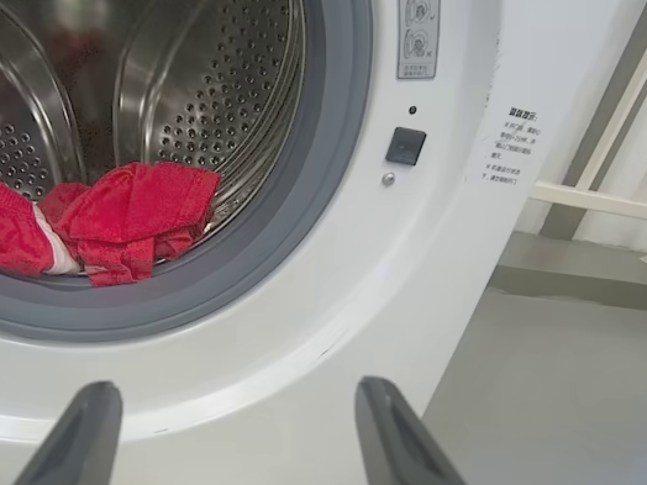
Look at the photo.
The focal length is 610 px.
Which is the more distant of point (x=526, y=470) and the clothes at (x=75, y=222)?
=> Point (x=526, y=470)
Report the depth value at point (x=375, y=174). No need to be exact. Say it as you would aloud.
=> Forty centimetres
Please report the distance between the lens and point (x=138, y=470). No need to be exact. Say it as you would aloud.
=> Forty-four centimetres
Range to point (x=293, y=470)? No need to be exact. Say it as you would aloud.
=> Forty-nine centimetres
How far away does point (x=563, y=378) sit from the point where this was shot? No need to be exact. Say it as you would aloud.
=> One hundred thirteen centimetres
